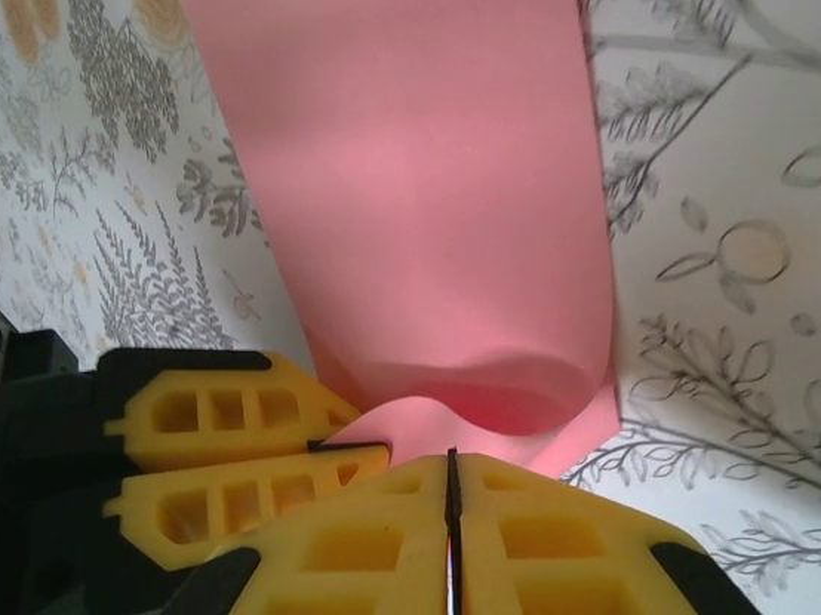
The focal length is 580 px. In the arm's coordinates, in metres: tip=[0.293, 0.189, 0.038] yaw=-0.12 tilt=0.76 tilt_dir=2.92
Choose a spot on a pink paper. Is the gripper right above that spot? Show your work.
Pink paper: at (393, 51)
Where the gripper would land: (547, 405)
Error right in the picture ≈ -0.036 m
Error up in the picture ≈ 0.064 m
Picture right, in the arm's axes = (cos(yaw), sin(yaw)) = (cos(-0.12), sin(-0.12)) = (0.993, -0.120)
Picture up, in the arm's axes = (-sin(yaw), cos(yaw)) = (0.120, 0.993)
Move = error right · picture right + error up · picture up = -0.036 · (0.993, -0.120) + 0.064 · (0.120, 0.993) = (-0.028, 0.068) m
Goal = tip + move = (0.293, 0.189) + (-0.028, 0.068) = (0.265, 0.257) m
Distance to move = √((-0.028)² + 0.068²) = 0.074 m
Lined up (within 0.02 m)? 0.074 ≥ 0.02, so no
